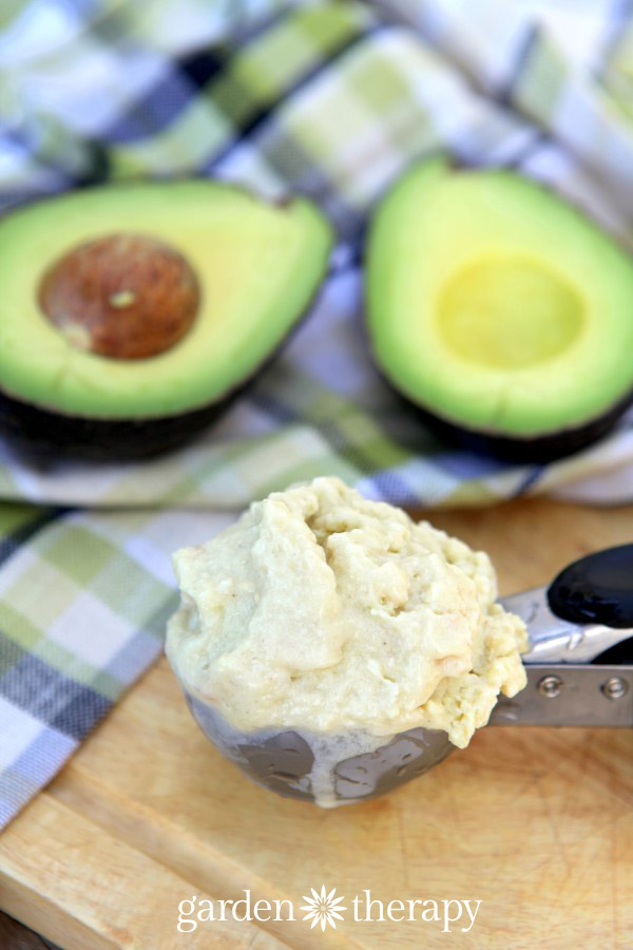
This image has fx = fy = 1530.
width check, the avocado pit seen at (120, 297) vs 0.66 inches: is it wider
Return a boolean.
true
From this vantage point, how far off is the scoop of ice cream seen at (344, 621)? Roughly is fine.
11 inches
